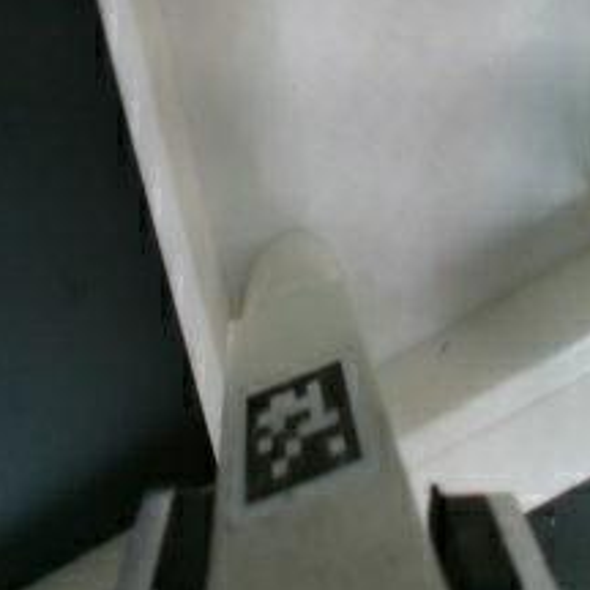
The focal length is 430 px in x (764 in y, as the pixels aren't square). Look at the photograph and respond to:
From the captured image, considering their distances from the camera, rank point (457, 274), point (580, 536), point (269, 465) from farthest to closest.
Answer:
1. point (580, 536)
2. point (457, 274)
3. point (269, 465)

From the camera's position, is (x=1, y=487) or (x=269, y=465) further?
(x=1, y=487)

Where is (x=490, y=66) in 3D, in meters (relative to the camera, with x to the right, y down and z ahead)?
(0.057, -0.038, 0.126)

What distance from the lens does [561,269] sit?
141mm

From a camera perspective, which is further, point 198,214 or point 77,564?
point 77,564

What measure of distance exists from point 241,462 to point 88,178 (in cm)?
8.5

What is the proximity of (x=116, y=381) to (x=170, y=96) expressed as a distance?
59mm

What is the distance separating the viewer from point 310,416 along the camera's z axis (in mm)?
73

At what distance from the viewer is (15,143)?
0.406 feet

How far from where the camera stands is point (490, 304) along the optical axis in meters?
0.14

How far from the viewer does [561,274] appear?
0.14 meters

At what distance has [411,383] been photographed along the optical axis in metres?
0.13

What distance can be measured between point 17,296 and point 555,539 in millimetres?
197

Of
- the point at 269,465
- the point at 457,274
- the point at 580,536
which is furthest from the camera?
the point at 580,536

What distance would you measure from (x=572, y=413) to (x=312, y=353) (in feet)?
0.27

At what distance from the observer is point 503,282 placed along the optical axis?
0.461ft

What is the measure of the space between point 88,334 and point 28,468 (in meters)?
0.04

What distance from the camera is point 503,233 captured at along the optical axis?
5.40 inches

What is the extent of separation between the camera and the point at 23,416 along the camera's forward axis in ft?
0.47

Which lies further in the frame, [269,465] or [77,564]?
[77,564]

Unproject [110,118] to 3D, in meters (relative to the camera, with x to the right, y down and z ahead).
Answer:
(-0.053, -0.028, 0.124)

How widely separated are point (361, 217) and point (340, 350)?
55 millimetres

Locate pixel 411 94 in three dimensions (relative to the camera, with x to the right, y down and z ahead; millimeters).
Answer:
(34, -33, 127)
